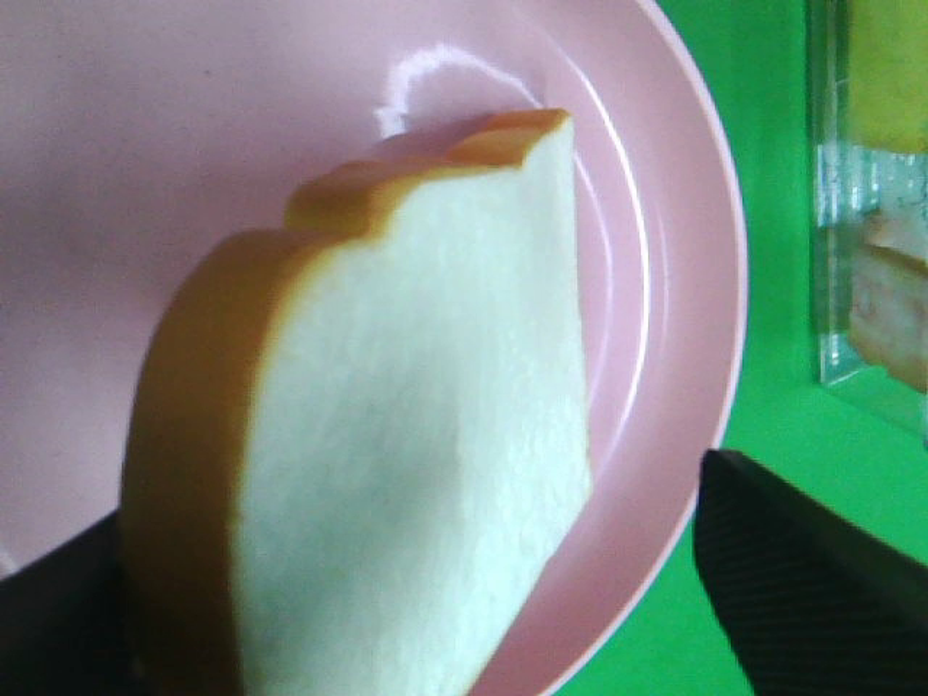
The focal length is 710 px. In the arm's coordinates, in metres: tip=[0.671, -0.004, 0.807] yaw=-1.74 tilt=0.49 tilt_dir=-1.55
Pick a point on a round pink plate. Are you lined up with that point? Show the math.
Round pink plate: at (166, 122)
Spot straight below the gripper: (460, 504)
Error right in the image: about -0.034 m
Error up in the image: about 0.060 m
Image right, in the arm's axes = (cos(yaw), sin(yaw)) = (cos(-1.74), sin(-1.74)) = (-0.168, -0.986)
Image up, in the arm's axes = (-sin(yaw), cos(yaw)) = (0.986, -0.168)
Move = error right * image right + error up * image up = -0.034 * (-0.168, -0.986) + 0.060 * (0.986, -0.168) = (0.065, 0.023) m
Target = tip + move = (0.671, -0.004) + (0.065, 0.023) = (0.736, 0.019) m
Length of the move = sqrt(0.065^2 + 0.023^2) = 0.069 m
Lined up (within 0.02 m)? 0.069 >= 0.02, so no
